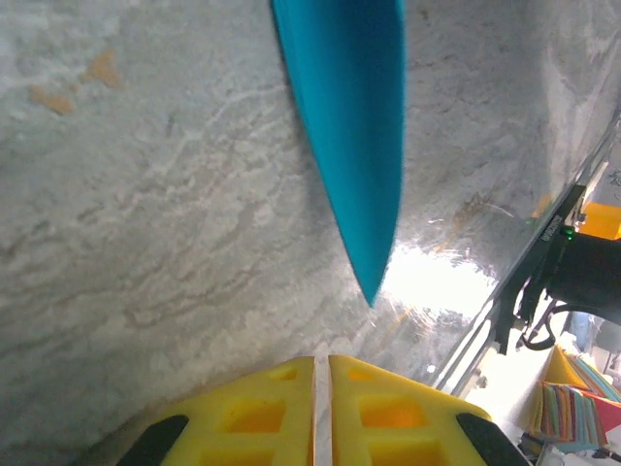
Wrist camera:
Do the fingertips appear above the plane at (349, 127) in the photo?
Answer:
no
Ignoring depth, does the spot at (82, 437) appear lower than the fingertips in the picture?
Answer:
yes
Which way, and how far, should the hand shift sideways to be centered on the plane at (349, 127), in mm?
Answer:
6 millimeters to the right
